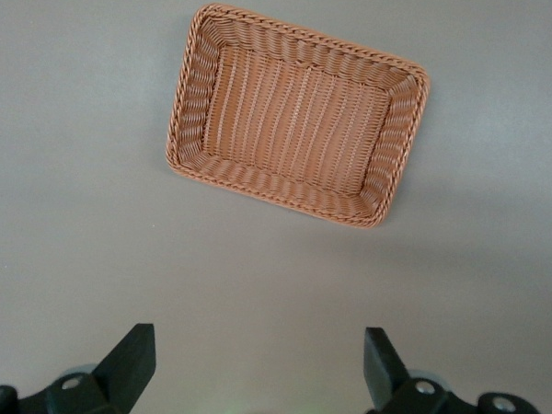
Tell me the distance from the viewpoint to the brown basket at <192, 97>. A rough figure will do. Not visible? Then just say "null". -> 54 centimeters.
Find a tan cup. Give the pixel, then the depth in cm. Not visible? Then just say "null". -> null
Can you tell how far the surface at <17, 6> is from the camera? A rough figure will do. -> 56 centimeters.
